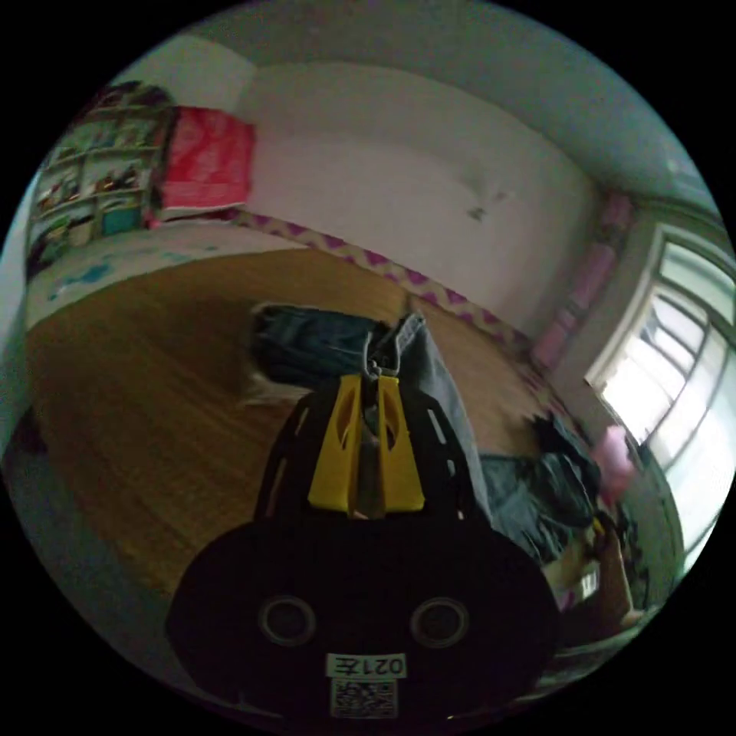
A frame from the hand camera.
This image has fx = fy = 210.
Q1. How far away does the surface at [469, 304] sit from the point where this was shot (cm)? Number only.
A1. 201.5

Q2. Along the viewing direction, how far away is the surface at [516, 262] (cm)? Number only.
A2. 169.0

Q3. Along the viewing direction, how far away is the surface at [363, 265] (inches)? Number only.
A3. 75.1

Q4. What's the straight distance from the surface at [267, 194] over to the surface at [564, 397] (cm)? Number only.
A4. 345.6

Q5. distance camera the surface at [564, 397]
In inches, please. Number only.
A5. 61.2

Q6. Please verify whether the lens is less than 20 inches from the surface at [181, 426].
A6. Yes

